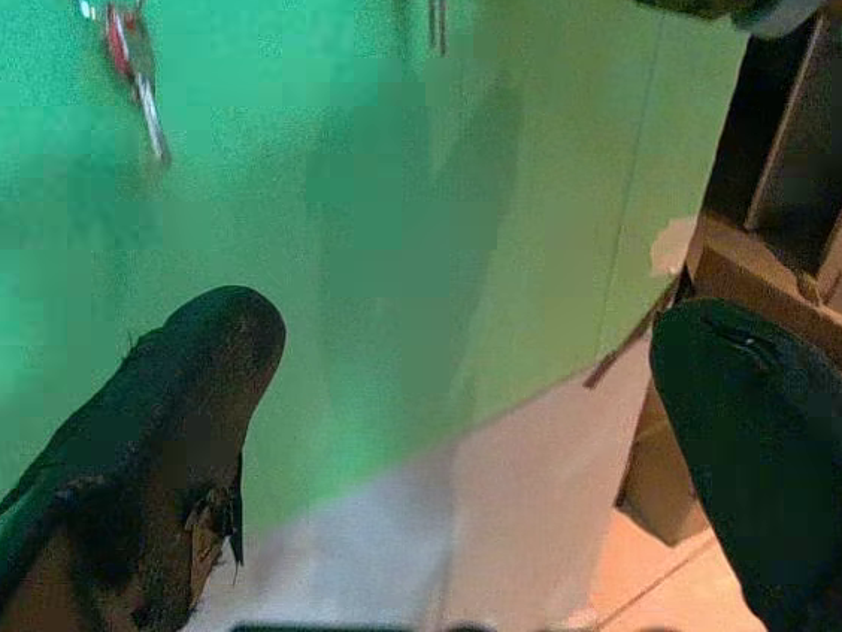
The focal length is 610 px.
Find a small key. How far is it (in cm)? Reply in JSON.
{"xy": [127, 35], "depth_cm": 17.7}
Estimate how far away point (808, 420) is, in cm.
6.6
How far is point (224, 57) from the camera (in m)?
0.198
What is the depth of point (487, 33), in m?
0.247
